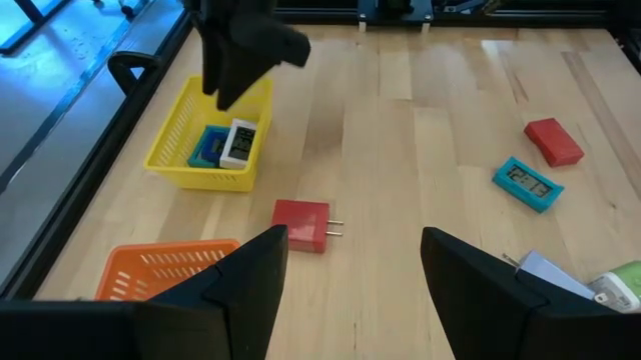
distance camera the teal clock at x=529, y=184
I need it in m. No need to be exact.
~0.35 m
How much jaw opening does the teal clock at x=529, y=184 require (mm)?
~37 mm
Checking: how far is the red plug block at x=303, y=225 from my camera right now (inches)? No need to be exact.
~13 in
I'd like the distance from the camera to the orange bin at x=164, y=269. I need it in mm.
~301 mm
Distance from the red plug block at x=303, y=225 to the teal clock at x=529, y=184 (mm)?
~249 mm
